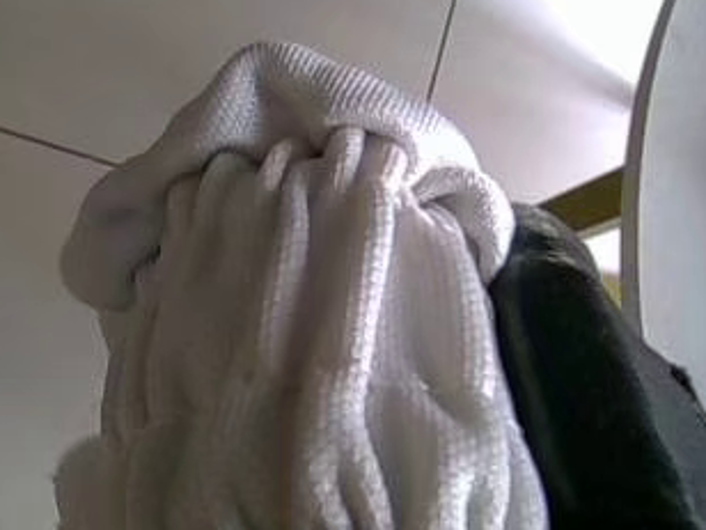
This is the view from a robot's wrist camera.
Operator: Which one is more in the foreground, point x=702, y=3 or point x=216, y=232? Use a full sentence.
Robot: Between point x=702, y=3 and point x=216, y=232, the one that comes first in depth is point x=216, y=232.
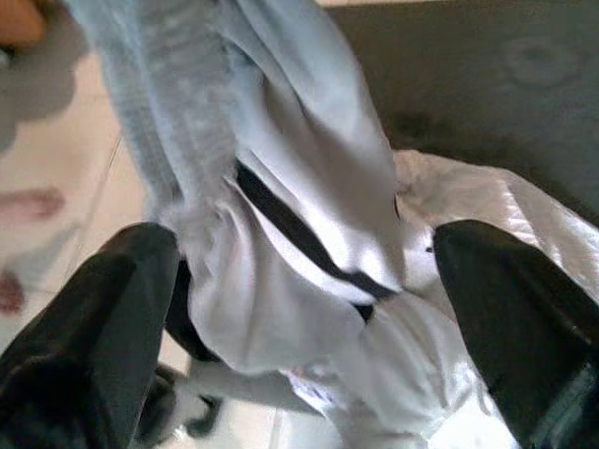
Operator: Which one is more in the foreground, point x=463, y=166 or point x=426, y=408? Use a full sentence.
Robot: Between point x=463, y=166 and point x=426, y=408, the one that comes first in depth is point x=426, y=408.
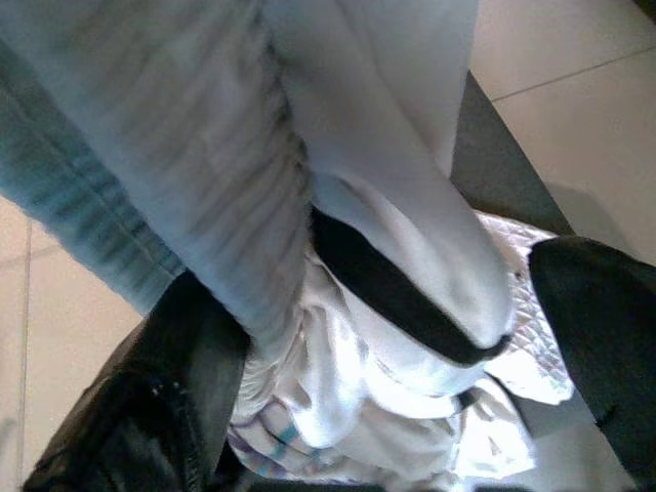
Operator: Which one is more in the foreground, point x=526, y=423 or point x=562, y=80? Use a full sentence.
Robot: Between point x=526, y=423 and point x=562, y=80, the one that comes first in depth is point x=526, y=423.
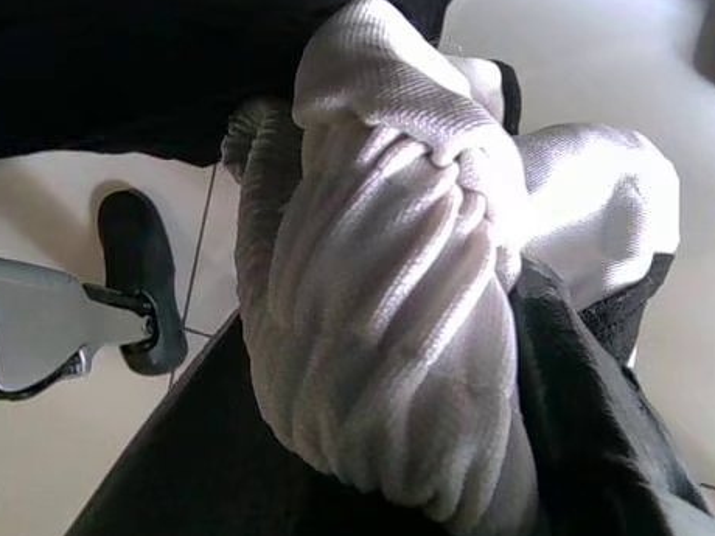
Operator: Which one is more in the foreground, the bunched white cloth at pixel x=384, y=295 or point x=209, y=224? Use a full sentence.
Robot: Between the bunched white cloth at pixel x=384, y=295 and point x=209, y=224, the one that comes first in depth is the bunched white cloth at pixel x=384, y=295.
